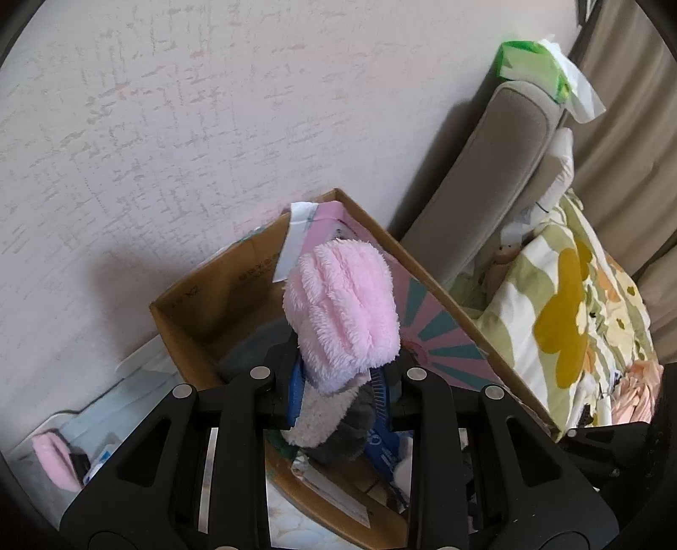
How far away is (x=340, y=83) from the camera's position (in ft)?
0.487

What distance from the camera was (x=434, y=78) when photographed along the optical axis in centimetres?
20.4

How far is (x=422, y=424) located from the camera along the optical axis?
5.4 centimetres

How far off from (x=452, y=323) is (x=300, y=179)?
0.166m

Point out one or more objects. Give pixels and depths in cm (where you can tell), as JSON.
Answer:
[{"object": "open cardboard box", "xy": [185, 334]}, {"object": "fluffy pink sock", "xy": [343, 313], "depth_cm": 9.0}]

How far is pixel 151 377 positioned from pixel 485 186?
0.486 metres

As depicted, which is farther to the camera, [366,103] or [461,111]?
[461,111]

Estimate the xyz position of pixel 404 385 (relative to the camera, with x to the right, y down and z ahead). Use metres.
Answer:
(0.020, 0.036, 0.074)

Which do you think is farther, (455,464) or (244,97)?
(244,97)

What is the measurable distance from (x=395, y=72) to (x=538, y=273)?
44.9 cm

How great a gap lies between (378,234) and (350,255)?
4.66 inches

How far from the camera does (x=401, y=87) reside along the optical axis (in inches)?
7.45

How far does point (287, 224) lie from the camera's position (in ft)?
0.718

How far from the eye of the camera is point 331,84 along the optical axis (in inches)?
5.72

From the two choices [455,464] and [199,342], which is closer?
[455,464]

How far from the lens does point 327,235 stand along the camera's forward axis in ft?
0.819

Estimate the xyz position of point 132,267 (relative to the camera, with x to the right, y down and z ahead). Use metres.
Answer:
(-0.137, -0.002, 0.136)

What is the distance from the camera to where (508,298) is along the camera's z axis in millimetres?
394
